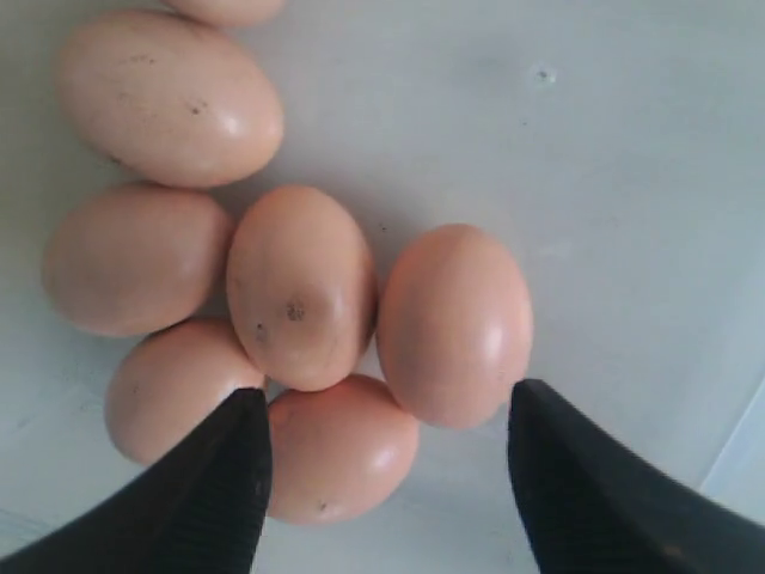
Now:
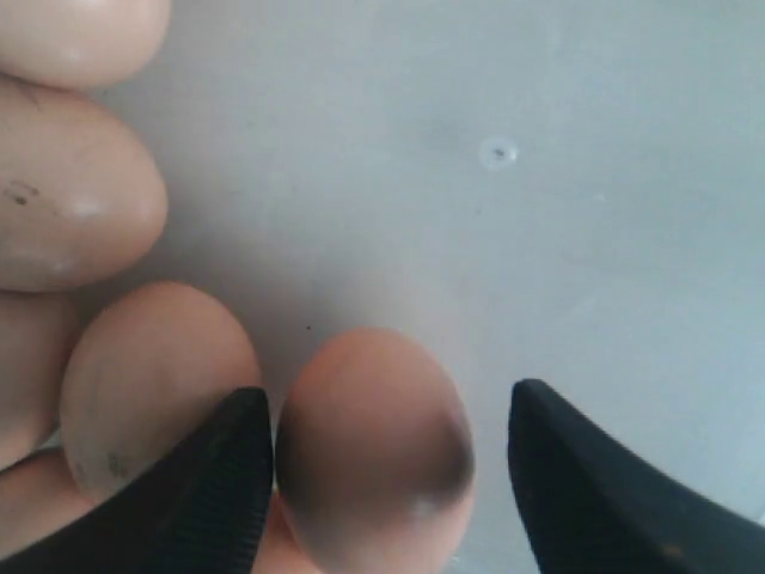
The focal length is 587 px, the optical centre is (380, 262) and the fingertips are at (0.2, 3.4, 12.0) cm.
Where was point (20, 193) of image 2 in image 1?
[195, 105]
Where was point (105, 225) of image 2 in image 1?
[247, 135]
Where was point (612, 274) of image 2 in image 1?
[633, 178]
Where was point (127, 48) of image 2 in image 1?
[259, 3]
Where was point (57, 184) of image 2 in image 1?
[218, 100]
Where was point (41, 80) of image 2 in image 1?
[203, 17]
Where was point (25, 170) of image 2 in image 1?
[198, 88]
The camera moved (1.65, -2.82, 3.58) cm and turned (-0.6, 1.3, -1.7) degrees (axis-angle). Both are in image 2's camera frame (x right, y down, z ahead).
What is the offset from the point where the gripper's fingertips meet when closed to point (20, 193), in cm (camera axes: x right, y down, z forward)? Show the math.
In image 1: (195, 105)
Lens distortion: small
Corrected for the turn = (195, 105) rotated by (0.6, -1.3, 1.7) degrees = (185, 92)
Disparity in x = 185 - 20 = 165 px
Pixels from centre = 185 - 380 = -195 px
Depth = (focal length * move right - pixels from centre * move ahead) / disparity = (587 * 1.65 - (-195) * 3.58) / 165 = (968.55 - (-698.1)) / 165 = 1666.65 / 165 = 10.1 cm
Right of the camera = (x - centre x) * depth / focal length = (20 - 380) * 10.1 / 587 = -6.2 cm
Down from the camera = (y - centre y) * depth / focal length = (193 - 262) * 10.1 / 587 = -1.2 cm
Offset = (right, down, depth) - fingertips = (-6.2, -1.2, 10.1) - (0.2, 3.4, 12.0) = (-6.4, -4.6, -1.9) cm
Between the fingers? no
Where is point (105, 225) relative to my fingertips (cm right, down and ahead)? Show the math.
In image 1: (247, 135)
Lens distortion: small
Corrected for the turn = (247, 135) rotated by (0.6, -1.3, 1.7) degrees = (237, 124)
Disparity in x = 237 - 105 = 132 px
Pixels from centre = 237 - 380 = -143 px
Depth = (focal length * move right - pixels from centre * move ahead) / disparity = (587 * 1.65 - (-143) * 3.58) / 132 = (968.55 - (-511.94)) / 132 = 1480.49 / 132 = 11.2 cm
Right of the camera = (x - centre x) * depth / focal length = (105 - 380) * 11.2 / 587 = -5.2 cm
Down from the camera = (y - centre y) * depth / focal length = (225 - 262) * 11.2 / 587 = -0.7 cm
Offset = (right, down, depth) - fingertips = (-5.2, -0.7, 11.2) - (0.2, 3.4, 12.0) = (-5.4, -4.1, -0.8) cm
Between the fingers? no
